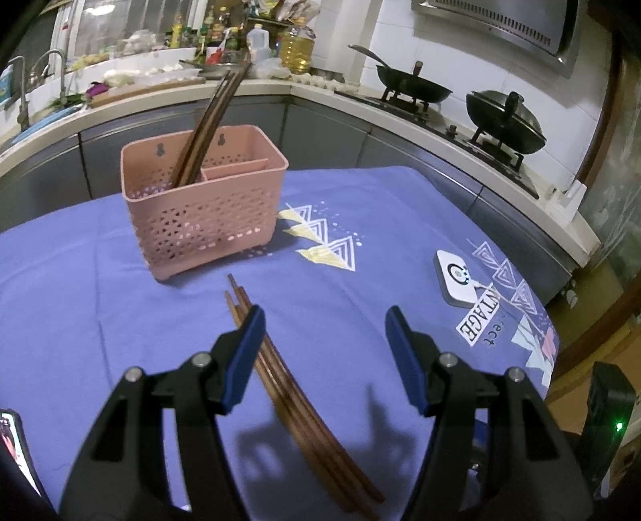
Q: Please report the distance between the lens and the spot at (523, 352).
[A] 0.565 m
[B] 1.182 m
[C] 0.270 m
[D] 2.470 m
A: C
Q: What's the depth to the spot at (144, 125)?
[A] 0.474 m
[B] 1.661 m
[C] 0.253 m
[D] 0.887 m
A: A
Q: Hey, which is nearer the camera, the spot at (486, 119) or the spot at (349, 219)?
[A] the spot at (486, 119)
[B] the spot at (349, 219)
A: B
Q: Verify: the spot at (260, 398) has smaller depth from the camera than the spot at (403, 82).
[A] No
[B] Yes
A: B
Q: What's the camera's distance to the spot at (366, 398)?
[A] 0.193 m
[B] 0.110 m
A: A
